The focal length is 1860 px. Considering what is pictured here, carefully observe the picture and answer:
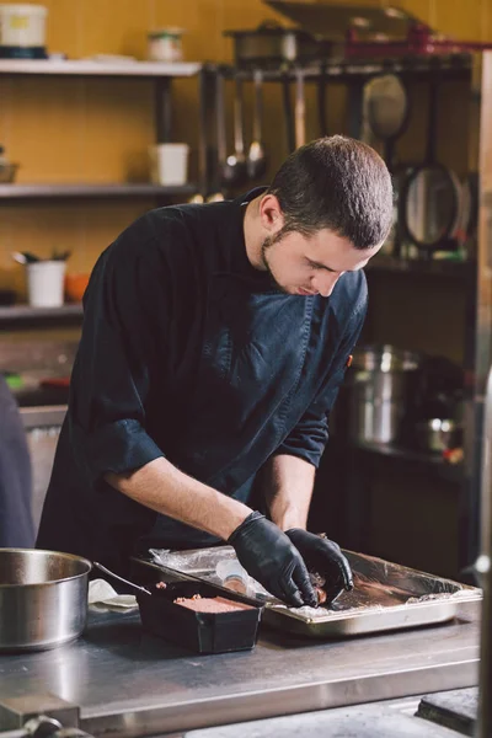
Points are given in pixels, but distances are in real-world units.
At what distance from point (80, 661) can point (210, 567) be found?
0.60 m

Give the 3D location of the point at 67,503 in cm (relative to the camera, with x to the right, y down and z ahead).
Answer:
(-33, 25, 342)

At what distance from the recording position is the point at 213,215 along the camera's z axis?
3.22 meters

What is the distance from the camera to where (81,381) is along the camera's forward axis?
10.1 feet

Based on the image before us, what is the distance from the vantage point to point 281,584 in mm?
2751

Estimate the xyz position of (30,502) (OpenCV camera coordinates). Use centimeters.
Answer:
(-49, 30, 420)

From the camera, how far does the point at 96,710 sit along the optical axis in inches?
89.8

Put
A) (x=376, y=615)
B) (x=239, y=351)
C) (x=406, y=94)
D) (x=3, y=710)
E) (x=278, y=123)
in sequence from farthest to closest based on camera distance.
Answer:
(x=278, y=123), (x=406, y=94), (x=239, y=351), (x=376, y=615), (x=3, y=710)

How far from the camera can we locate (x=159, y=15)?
699 cm

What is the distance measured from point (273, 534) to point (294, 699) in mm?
418

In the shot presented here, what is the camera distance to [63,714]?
2.20 metres

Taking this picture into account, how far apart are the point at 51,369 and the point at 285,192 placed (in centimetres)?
394

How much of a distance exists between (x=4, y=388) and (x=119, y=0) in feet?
10.1

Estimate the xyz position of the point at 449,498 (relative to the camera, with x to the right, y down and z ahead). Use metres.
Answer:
(0.71, 0.46, 6.51)

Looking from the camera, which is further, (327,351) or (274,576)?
(327,351)

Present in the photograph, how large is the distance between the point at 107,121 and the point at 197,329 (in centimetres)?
399

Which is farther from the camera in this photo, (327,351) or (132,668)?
(327,351)

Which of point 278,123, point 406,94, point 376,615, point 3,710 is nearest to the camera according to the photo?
point 3,710

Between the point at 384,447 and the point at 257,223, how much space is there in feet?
10.1

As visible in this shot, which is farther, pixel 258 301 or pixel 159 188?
pixel 159 188

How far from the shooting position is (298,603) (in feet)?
9.11

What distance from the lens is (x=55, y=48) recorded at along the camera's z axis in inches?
266

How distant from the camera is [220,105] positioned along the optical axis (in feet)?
22.0
